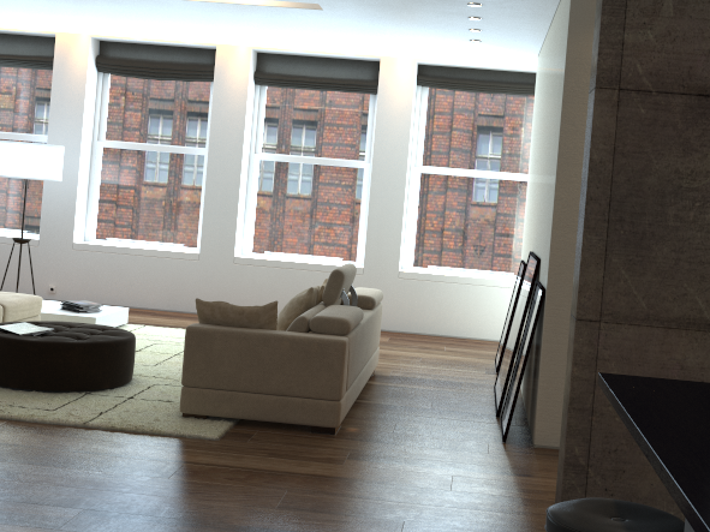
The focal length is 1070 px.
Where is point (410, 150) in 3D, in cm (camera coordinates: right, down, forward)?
(62, -129, 1182)

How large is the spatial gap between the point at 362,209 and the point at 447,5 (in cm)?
426

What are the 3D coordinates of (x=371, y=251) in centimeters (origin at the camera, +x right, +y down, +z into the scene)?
(19, -16, 1176)

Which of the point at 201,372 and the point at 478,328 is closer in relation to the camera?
the point at 201,372

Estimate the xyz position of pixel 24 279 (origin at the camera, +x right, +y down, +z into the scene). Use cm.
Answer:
(-371, 14, 1225)

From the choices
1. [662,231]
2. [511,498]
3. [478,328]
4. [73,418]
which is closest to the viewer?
[662,231]

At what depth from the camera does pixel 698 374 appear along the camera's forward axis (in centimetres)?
454

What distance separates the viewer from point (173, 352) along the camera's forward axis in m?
9.17

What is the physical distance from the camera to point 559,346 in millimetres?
6637

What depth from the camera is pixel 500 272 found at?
11950mm

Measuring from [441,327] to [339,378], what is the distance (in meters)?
5.25

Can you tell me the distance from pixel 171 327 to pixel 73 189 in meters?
2.37

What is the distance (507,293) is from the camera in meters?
11.6

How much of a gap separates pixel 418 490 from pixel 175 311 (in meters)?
6.98

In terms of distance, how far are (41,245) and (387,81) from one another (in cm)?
431

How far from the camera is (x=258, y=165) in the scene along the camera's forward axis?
480 inches

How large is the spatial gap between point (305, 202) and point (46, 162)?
2.85 metres

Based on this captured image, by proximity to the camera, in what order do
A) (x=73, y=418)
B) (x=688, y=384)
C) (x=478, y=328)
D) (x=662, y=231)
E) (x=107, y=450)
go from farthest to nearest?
(x=478, y=328) → (x=73, y=418) → (x=107, y=450) → (x=662, y=231) → (x=688, y=384)

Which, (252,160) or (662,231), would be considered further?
(252,160)

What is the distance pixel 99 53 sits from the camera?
12293 millimetres

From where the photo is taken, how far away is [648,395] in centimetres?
330

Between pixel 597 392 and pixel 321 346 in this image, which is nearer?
pixel 597 392

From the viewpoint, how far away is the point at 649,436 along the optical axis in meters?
2.70
